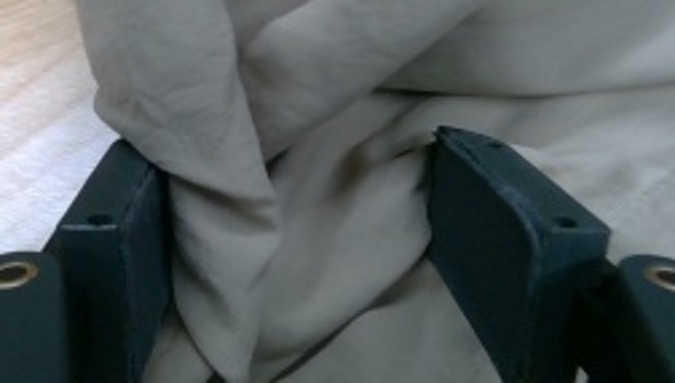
Taking depth into account, the spot at pixel [470, 250] and the spot at pixel [309, 226] are 2.6 cm apart.
The spot at pixel [309, 226] appears at a camera distance of 9.9 cm.
Along the camera's viewing axis, the spot at pixel [95, 231] is 6.7 cm out.
The 3D distance between the spot at pixel [338, 46] and the spot at pixel [668, 79] comes to 6.4 cm.
